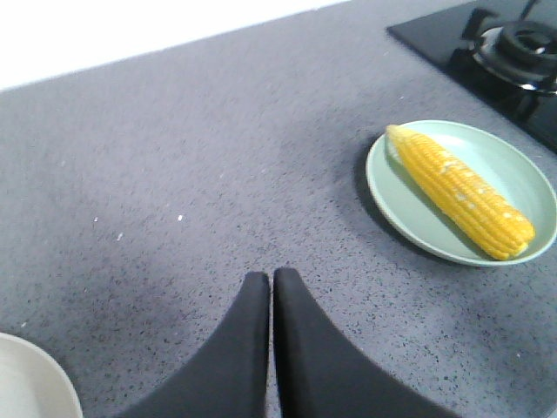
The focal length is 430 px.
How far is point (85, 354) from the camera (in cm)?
33.5
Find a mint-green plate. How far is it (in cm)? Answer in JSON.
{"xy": [498, 161], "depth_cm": 50.3}
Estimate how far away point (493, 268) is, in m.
0.42
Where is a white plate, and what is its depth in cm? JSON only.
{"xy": [37, 389], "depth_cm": 30.0}
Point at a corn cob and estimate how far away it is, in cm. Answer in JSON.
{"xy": [498, 226], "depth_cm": 39.4}
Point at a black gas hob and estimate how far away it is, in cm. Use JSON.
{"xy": [496, 45], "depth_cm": 66.0}
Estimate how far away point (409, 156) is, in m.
0.46
